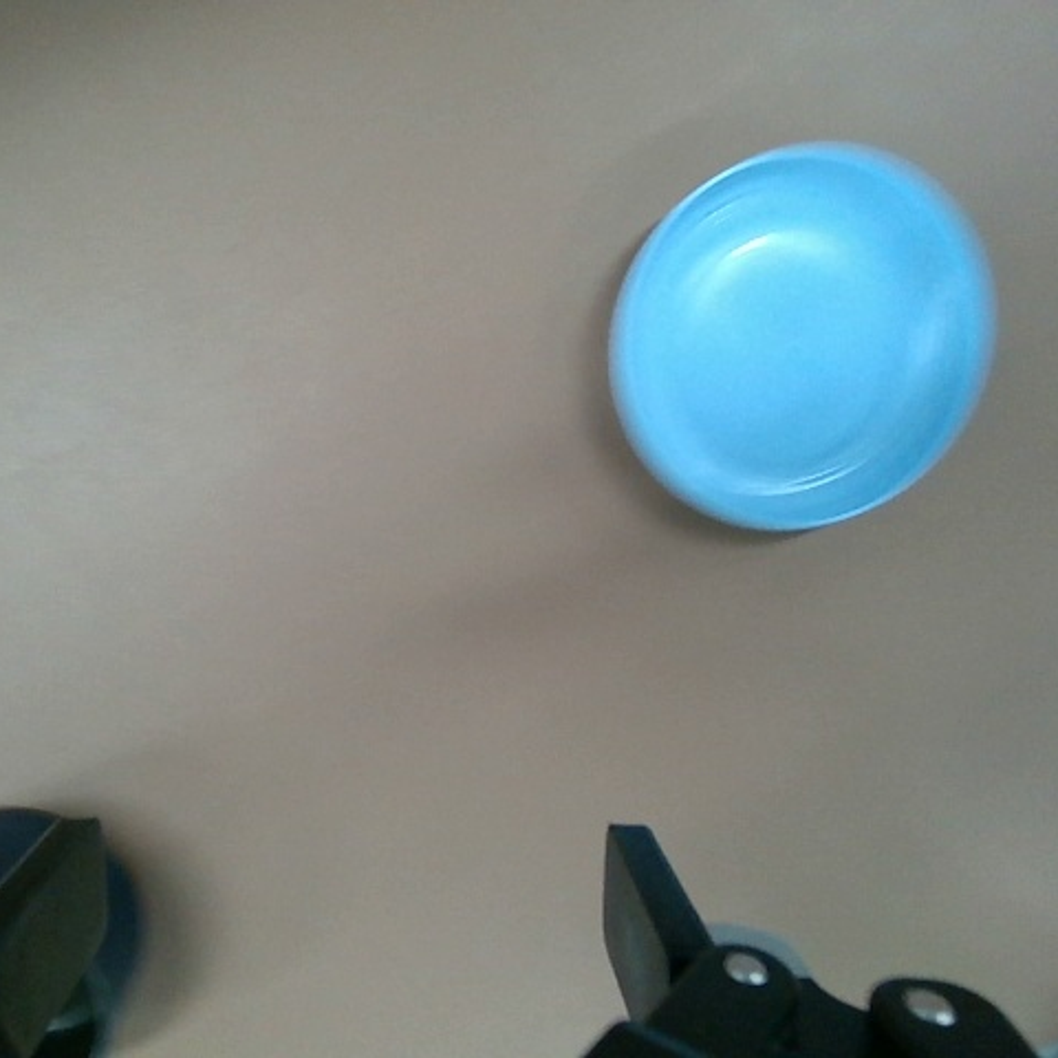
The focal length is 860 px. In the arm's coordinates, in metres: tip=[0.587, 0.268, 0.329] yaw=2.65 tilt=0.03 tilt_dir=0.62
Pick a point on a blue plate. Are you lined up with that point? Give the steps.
Blue plate: pixel (803, 325)
Spot straight below the gripper: (404, 551)
Error right in the picture: about 0.222 m
Error up in the picture: about 0.124 m
Picture right, in the arm's axes = (cos(yaw), sin(yaw)) = (cos(2.65), sin(2.65)) = (-0.882, 0.472)
Picture up, in the arm's axes = (-sin(yaw), cos(yaw)) = (-0.472, -0.882)
Move = error right * picture right + error up * picture up = 0.222 * (-0.882, 0.472) + 0.124 * (-0.472, -0.882) = (-0.254, -0.005) m
Goal = tip + move = (0.587, 0.268) + (-0.254, -0.005) = (0.333, 0.263) m
Length of the move = sqrt((-0.254)^2 + (-0.005)^2) = 0.254 m
Lined up (within 0.02 m)? 0.254 >= 0.02, so no
